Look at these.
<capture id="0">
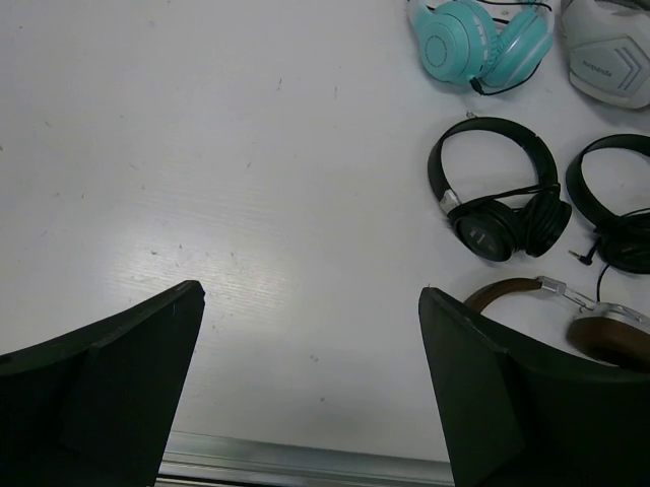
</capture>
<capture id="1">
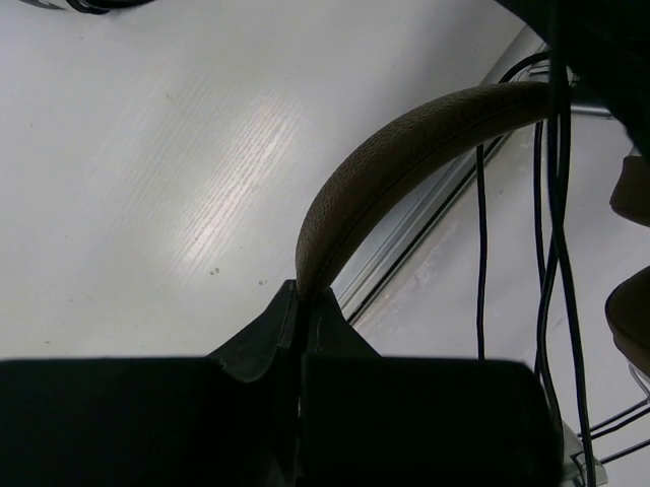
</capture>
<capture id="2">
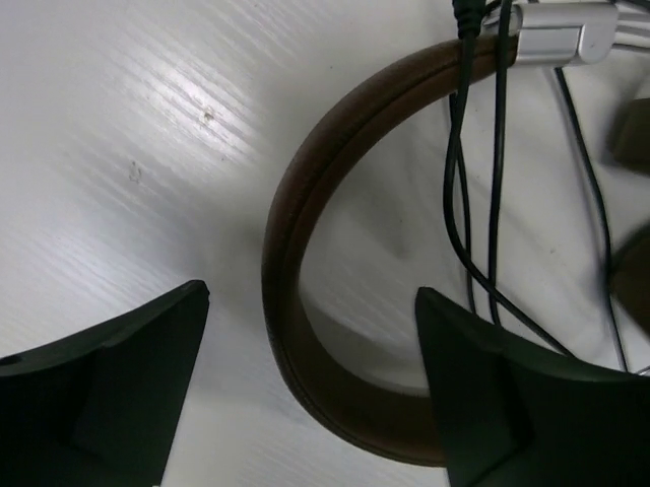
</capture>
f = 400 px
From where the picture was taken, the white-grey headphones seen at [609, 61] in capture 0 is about 45 cm away.
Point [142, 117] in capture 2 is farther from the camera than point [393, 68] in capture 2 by 3 cm.
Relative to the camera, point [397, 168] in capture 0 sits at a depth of 45 cm.
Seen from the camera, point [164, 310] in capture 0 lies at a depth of 12 cm.
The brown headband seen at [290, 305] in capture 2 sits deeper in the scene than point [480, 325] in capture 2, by 2 cm.
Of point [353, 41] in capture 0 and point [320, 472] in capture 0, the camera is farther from point [353, 41] in capture 0.
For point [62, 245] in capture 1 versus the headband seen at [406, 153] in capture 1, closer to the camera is the headband seen at [406, 153] in capture 1.
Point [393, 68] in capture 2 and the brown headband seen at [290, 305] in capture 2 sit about 7 cm from each other.
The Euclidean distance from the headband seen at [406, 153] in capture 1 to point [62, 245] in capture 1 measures 33 cm.
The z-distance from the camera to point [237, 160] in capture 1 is 31 cm.
